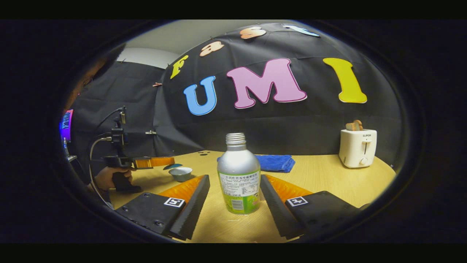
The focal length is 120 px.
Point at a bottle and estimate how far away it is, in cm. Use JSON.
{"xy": [239, 168], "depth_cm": 14.2}
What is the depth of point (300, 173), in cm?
29.9
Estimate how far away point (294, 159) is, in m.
0.429
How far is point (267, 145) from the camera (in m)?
0.535
